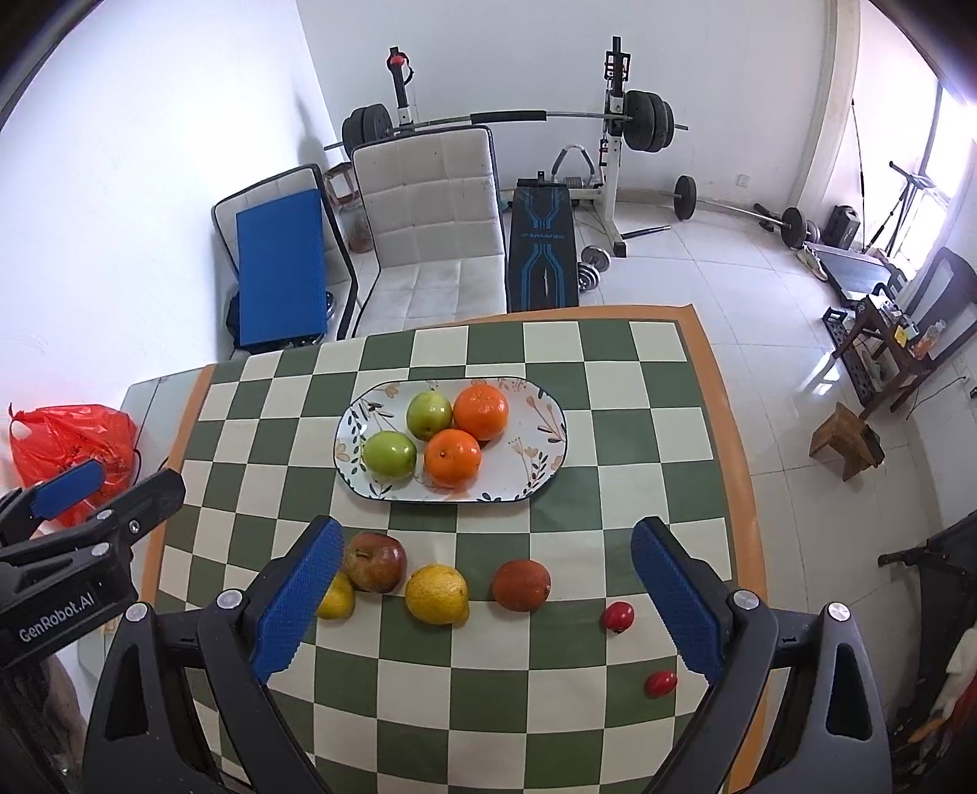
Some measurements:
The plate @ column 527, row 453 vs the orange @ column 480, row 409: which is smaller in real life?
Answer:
The orange
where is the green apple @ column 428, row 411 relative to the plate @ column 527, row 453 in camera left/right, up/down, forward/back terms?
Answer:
111 mm left / 48 mm up / 15 mm back
